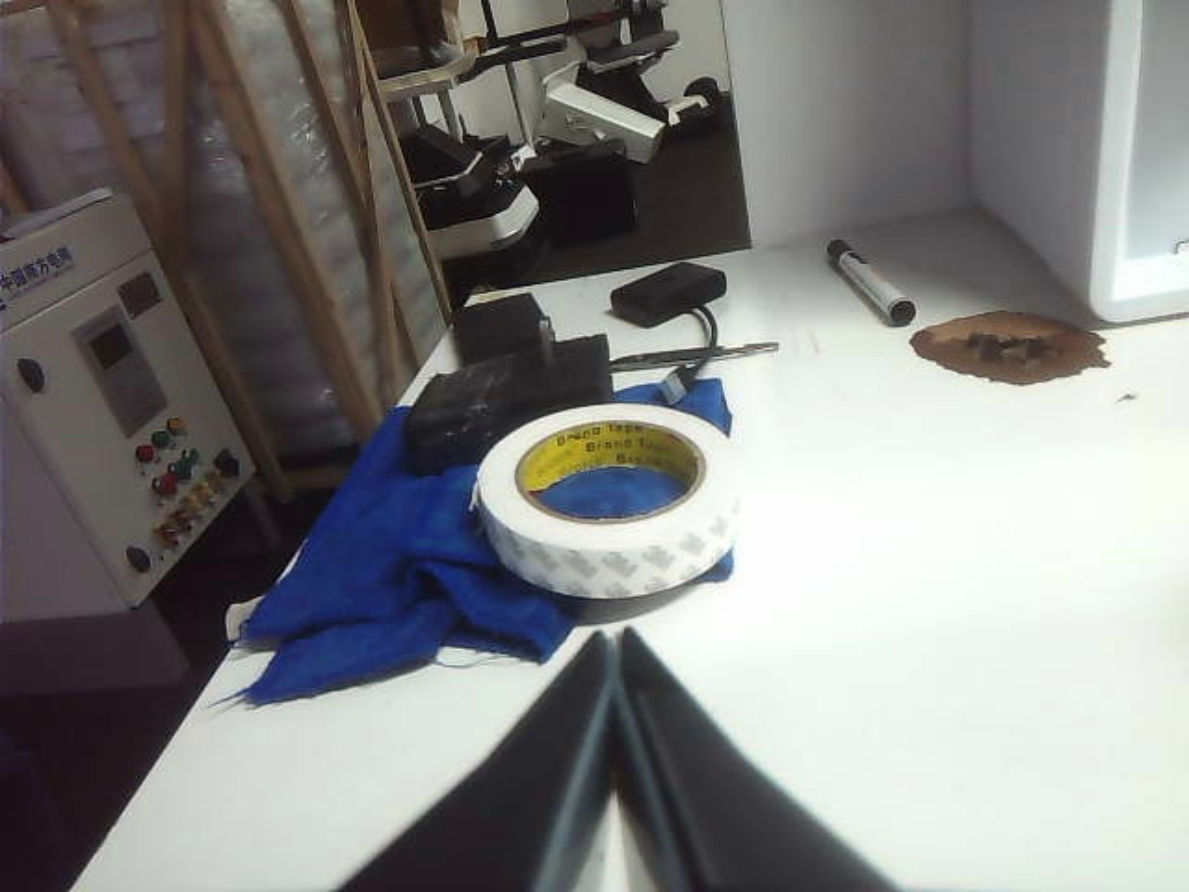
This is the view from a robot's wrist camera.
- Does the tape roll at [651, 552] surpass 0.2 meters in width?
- No
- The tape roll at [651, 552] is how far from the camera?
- 0.326 meters
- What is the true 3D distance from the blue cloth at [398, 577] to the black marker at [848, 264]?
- 0.390 meters
